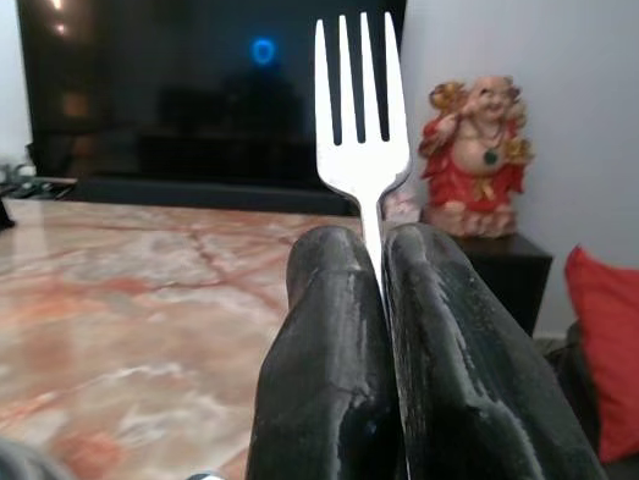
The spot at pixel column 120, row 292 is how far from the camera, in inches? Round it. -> It's roughly 21 in from the lens.
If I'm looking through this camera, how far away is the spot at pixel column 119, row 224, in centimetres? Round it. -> Looks like 78 cm.
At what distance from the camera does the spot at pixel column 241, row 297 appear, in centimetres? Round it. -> The camera is 54 cm from the spot at pixel column 241, row 297.
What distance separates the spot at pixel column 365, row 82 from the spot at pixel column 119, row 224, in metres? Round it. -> Somewhere around 0.73 m.
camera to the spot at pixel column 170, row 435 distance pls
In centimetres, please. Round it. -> Depth: 33 cm.
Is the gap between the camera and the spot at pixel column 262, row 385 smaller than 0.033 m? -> no
